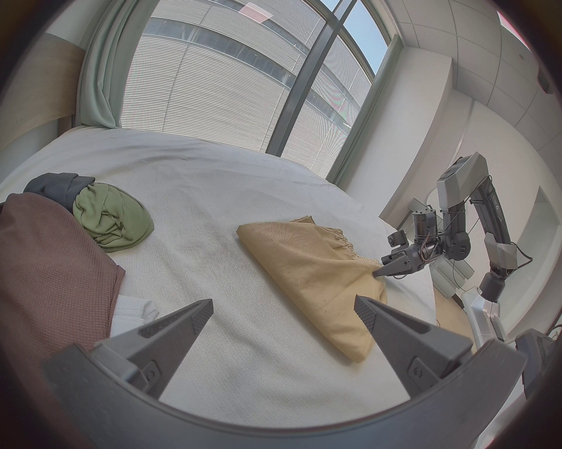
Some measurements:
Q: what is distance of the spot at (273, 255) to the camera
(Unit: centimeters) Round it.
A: About 21 cm from the camera.
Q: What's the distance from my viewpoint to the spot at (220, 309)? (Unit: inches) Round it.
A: Maybe 6 in.
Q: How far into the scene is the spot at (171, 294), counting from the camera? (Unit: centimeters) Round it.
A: Depth: 13 cm.
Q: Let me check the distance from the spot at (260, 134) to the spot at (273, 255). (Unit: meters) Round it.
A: Roughly 1.40 m in a straight line.
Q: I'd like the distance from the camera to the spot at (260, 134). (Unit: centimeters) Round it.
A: Approximately 127 cm.
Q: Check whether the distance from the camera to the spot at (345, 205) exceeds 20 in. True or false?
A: true
